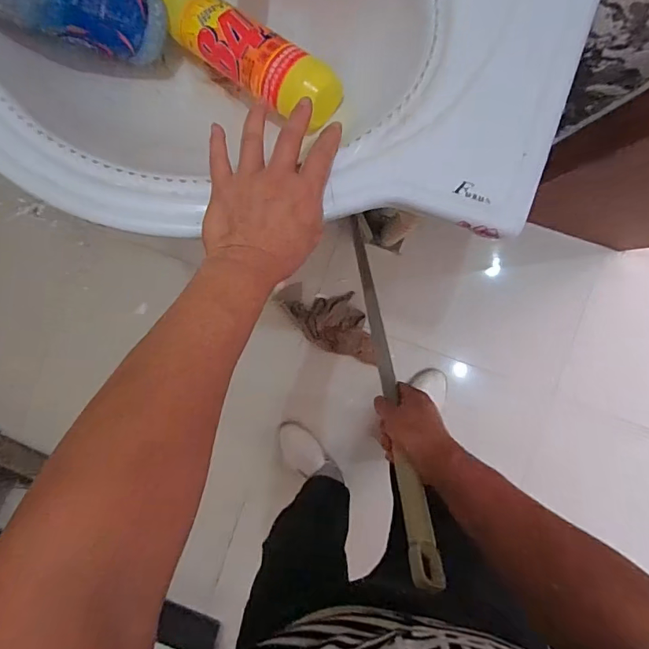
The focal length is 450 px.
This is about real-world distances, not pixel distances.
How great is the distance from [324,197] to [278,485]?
3.354 feet

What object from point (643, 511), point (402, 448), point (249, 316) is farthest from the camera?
point (643, 511)

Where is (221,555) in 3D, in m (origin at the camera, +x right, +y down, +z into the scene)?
(-0.272, 0.588, 1.210)

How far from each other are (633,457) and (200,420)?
1.232 m

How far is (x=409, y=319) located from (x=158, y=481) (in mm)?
1070

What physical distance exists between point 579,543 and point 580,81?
2.290ft

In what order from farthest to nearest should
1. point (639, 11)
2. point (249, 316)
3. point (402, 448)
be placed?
point (639, 11) > point (402, 448) > point (249, 316)

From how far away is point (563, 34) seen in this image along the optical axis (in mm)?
353

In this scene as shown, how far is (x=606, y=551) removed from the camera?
0.359 metres

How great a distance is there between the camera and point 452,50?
0.356m

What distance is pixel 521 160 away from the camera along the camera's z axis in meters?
0.358

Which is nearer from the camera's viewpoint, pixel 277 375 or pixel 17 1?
pixel 17 1

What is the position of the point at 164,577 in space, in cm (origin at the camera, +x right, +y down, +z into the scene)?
(-7.6, 11.7, 21.7)

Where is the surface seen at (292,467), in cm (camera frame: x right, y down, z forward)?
(-9.1, 36.5, 122.0)

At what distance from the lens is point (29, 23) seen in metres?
0.359

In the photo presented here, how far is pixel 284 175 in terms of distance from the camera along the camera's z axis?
325 mm

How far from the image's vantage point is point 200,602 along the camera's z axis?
1.177 m

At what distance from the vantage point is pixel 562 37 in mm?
353

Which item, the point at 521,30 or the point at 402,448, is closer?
the point at 521,30

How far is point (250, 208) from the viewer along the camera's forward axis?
31.6 cm

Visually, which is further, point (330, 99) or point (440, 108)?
point (330, 99)

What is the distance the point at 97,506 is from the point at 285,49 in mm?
389

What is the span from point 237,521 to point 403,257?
81.6 centimetres
